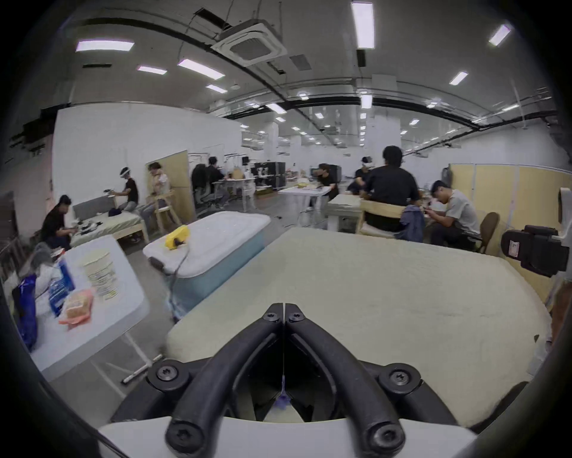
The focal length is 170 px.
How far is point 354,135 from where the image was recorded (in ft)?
21.407

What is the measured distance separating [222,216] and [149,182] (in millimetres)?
3674

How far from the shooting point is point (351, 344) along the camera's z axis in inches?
15.06

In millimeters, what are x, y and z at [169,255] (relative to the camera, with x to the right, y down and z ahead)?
(-430, 95, 529)

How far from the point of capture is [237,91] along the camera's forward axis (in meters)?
5.825

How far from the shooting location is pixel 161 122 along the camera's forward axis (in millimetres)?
3050

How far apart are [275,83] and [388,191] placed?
24.439 feet

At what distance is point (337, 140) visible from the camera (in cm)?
699.2

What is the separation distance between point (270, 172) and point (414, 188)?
594.3 centimetres

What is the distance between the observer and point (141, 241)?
2.168 metres

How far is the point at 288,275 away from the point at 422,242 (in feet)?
3.718

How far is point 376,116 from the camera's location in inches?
194.26

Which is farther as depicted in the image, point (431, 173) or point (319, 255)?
point (431, 173)

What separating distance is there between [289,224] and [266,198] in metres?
2.800

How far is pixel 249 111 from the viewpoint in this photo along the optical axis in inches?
240.98

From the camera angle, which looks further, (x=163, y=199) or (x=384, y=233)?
(x=163, y=199)

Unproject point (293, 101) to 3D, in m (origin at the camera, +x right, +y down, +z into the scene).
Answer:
(0.286, -4.980, 5.347)

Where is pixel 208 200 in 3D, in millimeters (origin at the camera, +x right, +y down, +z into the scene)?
(-1564, -601, 3179)

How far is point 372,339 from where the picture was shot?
385 millimetres

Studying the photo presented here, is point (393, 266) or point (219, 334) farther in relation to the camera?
point (393, 266)

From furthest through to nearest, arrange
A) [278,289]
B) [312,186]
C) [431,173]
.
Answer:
1. [431,173]
2. [312,186]
3. [278,289]

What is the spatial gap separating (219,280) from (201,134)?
18.011 ft

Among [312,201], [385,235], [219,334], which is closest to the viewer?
[219,334]
